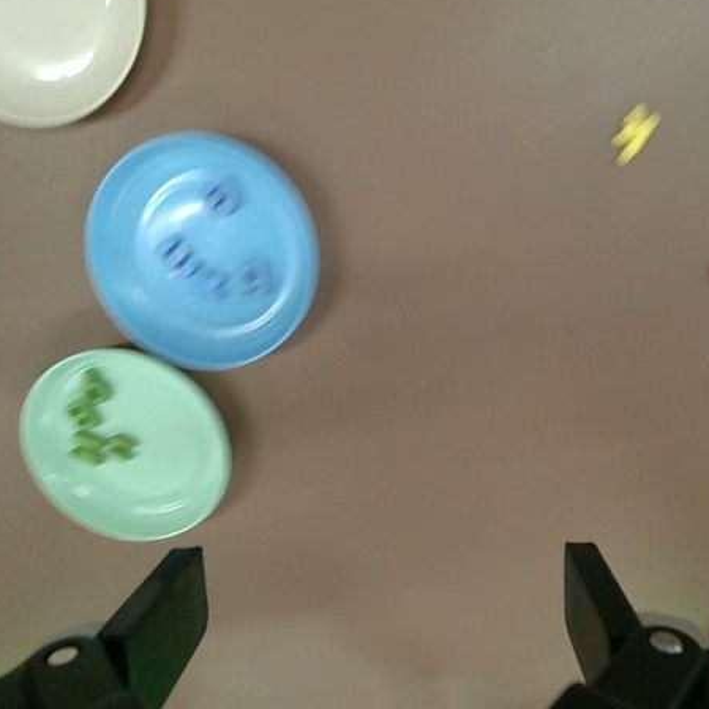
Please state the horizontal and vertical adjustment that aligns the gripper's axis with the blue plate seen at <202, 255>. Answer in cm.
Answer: Left: 18.0 centimetres and up: 8.4 centimetres
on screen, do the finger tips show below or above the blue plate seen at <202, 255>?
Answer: Below
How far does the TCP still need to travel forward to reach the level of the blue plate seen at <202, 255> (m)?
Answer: About 0.383 metres
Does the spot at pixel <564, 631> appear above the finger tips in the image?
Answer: No
